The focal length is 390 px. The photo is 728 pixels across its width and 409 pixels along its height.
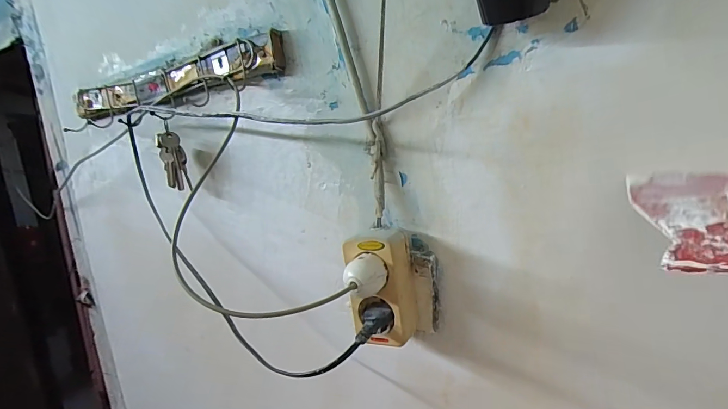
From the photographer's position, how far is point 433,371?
42.0 centimetres

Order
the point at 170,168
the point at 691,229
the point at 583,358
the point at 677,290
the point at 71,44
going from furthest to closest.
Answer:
1. the point at 71,44
2. the point at 170,168
3. the point at 583,358
4. the point at 677,290
5. the point at 691,229

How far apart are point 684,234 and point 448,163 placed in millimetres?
184

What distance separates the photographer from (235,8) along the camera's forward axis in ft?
1.518

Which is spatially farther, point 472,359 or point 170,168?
point 170,168

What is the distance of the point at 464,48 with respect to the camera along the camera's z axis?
1.124ft

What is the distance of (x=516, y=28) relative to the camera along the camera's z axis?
32.1 centimetres

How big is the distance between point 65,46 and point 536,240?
2.704 ft

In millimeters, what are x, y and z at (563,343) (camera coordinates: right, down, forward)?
(180, 125, 347)

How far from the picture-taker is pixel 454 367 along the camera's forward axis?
410 millimetres

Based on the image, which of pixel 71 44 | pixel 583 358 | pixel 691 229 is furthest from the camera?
pixel 71 44

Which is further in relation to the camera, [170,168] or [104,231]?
[104,231]

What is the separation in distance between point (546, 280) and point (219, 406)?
55.6 centimetres

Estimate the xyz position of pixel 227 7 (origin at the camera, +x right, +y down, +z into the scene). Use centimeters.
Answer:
(-16.6, -24.0, 46.8)

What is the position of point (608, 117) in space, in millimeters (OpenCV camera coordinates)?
(192, -68, 304)

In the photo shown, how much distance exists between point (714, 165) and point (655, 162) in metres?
0.035

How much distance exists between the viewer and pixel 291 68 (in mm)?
439

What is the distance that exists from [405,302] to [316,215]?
0.503 ft

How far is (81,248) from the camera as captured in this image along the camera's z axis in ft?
2.558

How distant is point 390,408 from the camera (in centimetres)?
46.2

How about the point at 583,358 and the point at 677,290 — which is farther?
the point at 583,358

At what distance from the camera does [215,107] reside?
49.7cm

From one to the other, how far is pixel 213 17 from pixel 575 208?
46.5cm
